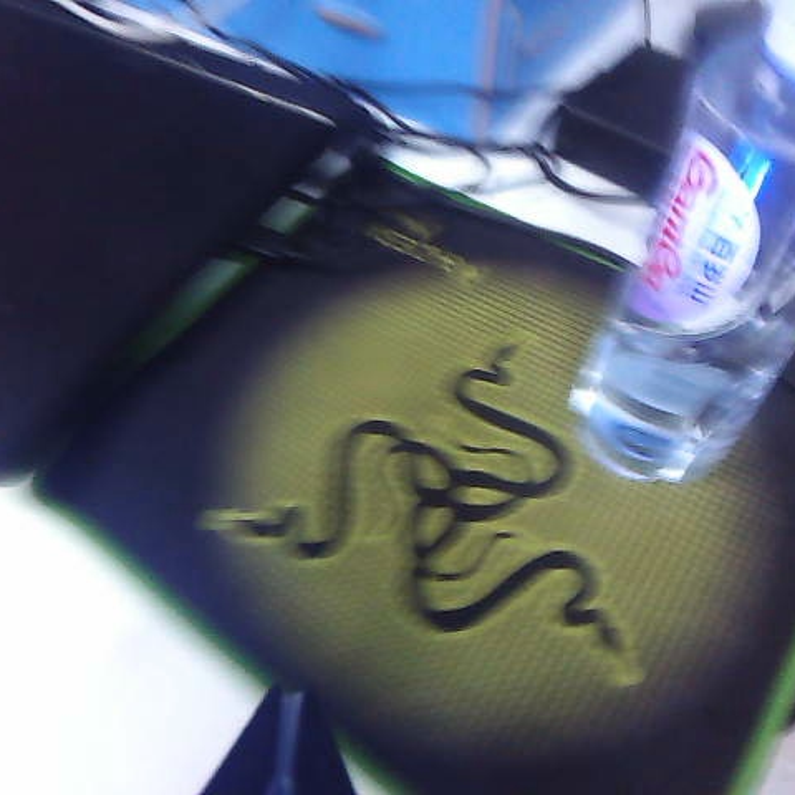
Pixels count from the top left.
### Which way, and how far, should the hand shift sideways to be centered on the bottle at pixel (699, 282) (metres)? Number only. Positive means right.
0.099

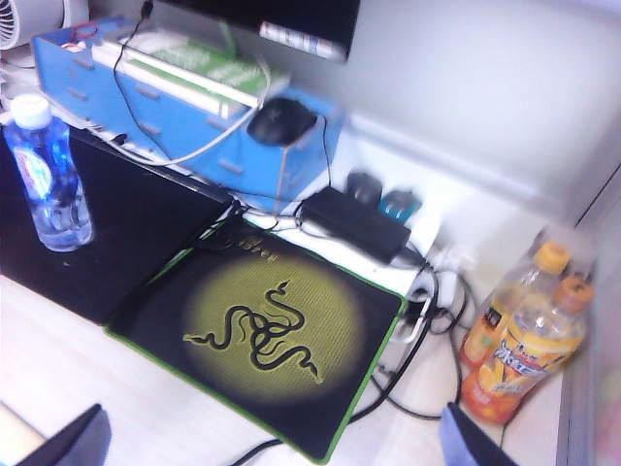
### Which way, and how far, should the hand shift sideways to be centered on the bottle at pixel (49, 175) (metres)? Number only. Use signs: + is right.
-0.267

